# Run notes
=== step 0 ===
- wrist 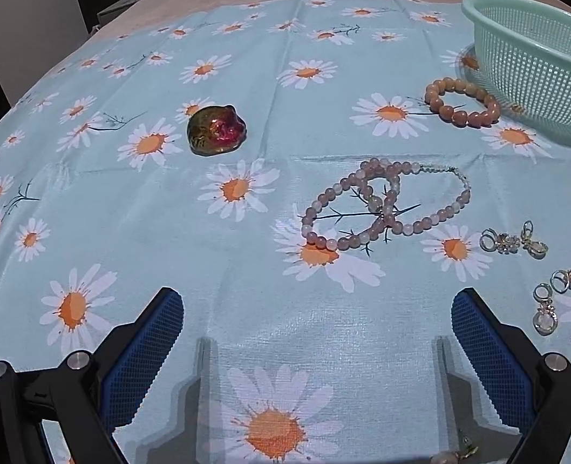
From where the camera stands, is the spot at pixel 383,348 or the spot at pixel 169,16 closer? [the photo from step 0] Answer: The spot at pixel 383,348
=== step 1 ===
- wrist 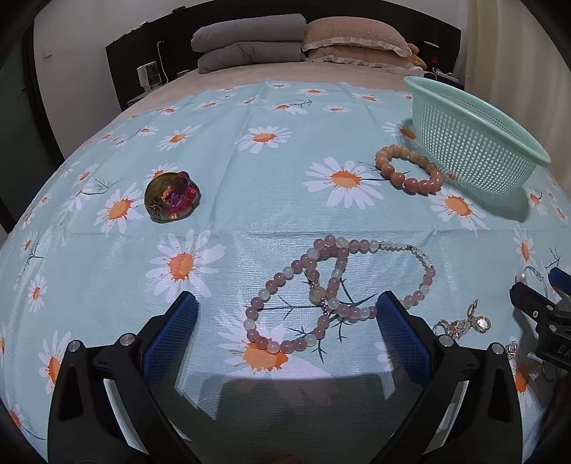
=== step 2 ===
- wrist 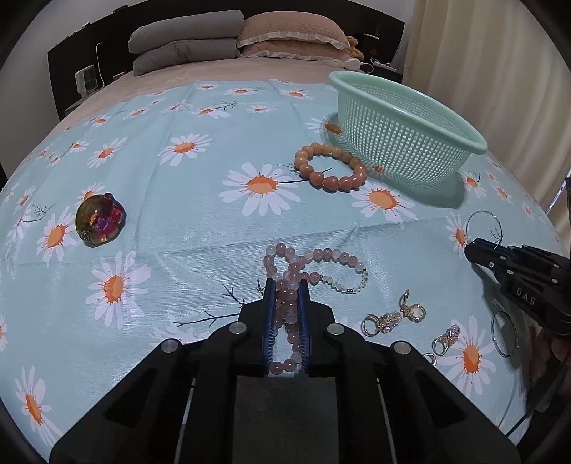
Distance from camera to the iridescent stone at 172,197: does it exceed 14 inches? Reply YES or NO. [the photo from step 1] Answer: NO
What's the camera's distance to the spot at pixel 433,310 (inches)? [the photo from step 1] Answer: About 3.7 inches
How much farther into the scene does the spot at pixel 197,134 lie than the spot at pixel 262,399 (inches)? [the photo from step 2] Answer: About 5.3 inches
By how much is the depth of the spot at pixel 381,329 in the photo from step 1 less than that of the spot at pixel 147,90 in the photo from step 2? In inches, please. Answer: 13.2 inches
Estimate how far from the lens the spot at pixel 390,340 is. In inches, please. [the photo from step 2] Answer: About 4.0 inches
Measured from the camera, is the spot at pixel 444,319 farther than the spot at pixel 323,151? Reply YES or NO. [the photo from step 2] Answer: NO
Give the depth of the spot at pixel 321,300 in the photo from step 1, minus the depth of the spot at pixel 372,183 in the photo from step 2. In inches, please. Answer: -3.4 inches
